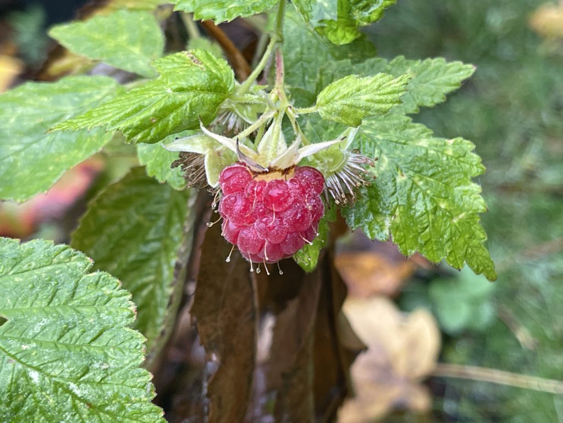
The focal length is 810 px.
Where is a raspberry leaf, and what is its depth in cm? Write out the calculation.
Location: (137, 242)
Opposite edges: (126, 176), (150, 350)
Size in pixels = √((150 - 126)² + (350 - 176)²) = 176 px
Physical size ≈ 3.9 cm
Distance from the camera = focal length × physical size / size in pixels = 810 × 3.9 / 176 = 17.9 cm
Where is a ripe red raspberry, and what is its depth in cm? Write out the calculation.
Location: (271, 210)
Opposite edges: (221, 216), (323, 205)
Size in pixels = √((323 - 221)² + (216 - 205)²) = 103 px
Physical size ≈ 1.5 cm
Distance from the camera = focal length × physical size / size in pixels = 810 × 1.5 / 103 = 11.8 cm
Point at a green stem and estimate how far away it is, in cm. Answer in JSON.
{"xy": [256, 124], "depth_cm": 12.5}
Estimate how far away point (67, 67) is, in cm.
20.1
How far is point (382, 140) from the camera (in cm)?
14.1
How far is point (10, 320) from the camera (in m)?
0.129
